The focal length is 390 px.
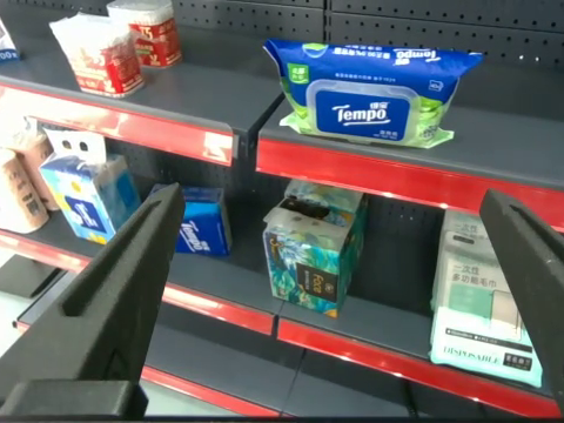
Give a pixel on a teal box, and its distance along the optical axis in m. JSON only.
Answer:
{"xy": [313, 249], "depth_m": 0.574}

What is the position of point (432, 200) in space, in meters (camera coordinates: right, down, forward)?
(0.157, -0.011, 0.389)

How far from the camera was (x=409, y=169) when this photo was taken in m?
0.389

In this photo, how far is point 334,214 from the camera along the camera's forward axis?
0.611 m

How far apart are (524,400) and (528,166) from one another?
0.412m

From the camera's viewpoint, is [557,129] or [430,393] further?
[430,393]

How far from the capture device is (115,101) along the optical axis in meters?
0.493

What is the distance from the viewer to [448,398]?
34.61 inches

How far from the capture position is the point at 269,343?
3.229ft

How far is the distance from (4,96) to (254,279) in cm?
47.5

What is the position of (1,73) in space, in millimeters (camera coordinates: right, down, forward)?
(-389, -193, 567)

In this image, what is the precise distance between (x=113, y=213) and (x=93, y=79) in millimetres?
313

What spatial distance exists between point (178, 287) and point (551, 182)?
615 mm

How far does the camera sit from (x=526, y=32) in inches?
20.16

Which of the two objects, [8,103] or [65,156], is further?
[65,156]

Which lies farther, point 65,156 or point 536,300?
point 65,156

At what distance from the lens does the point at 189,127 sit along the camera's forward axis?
45.7cm

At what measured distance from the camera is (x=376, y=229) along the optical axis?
2.711 feet
